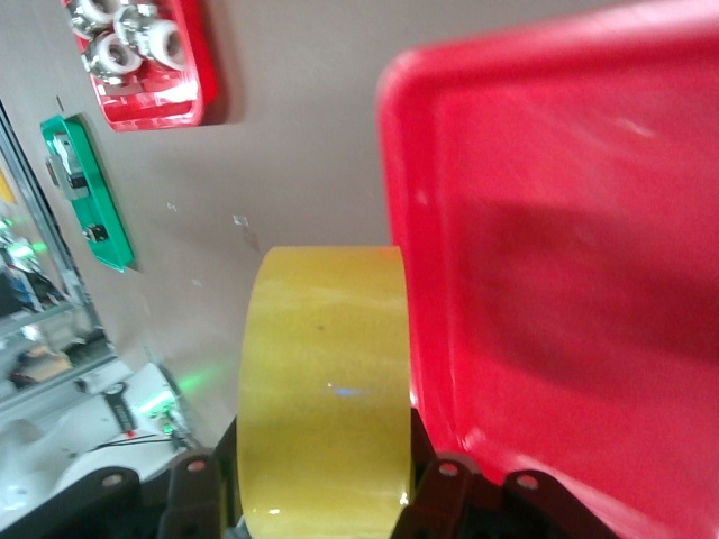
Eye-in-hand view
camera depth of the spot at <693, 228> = 195 mm
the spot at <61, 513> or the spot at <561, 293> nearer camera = the spot at <61, 513>
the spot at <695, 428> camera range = 227 mm
